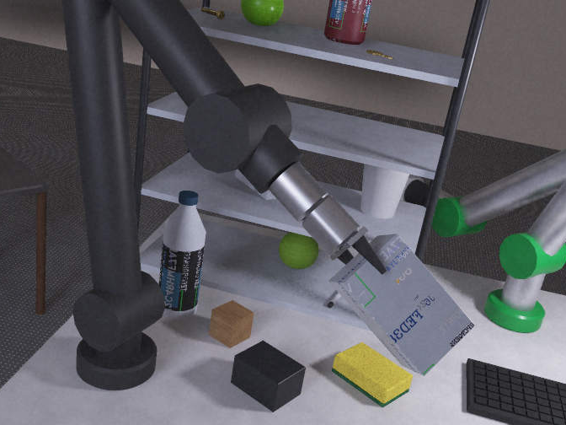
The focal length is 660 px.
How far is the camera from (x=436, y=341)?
0.674 meters

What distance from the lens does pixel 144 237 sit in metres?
2.806

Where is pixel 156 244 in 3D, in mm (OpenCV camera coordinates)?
(-246, 63, 1295)

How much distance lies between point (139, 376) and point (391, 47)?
68.6 cm

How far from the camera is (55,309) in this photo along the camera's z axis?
7.317 ft

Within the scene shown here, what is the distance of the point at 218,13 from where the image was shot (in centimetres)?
113.6

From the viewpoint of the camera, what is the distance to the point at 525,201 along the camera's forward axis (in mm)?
1217

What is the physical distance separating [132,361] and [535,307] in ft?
2.479

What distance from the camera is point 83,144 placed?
32.34 inches

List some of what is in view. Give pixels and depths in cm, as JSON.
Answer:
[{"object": "box", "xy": [403, 304], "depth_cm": 67.1}, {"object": "bottle", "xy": [182, 258], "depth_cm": 104.8}, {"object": "cup", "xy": [381, 190], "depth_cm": 117.8}, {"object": "sponge", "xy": [372, 373], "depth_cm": 98.0}]

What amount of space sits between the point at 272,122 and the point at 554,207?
64.1 centimetres

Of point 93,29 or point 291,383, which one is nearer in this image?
point 93,29

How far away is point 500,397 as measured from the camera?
99.7cm

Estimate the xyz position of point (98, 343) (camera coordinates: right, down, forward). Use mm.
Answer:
(-245, 174, 890)

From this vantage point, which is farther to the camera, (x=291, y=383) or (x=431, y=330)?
(x=291, y=383)

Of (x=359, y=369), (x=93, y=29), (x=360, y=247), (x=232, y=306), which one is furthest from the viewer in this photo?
(x=232, y=306)

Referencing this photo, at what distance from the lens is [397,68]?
982mm

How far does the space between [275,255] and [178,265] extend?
1.043ft
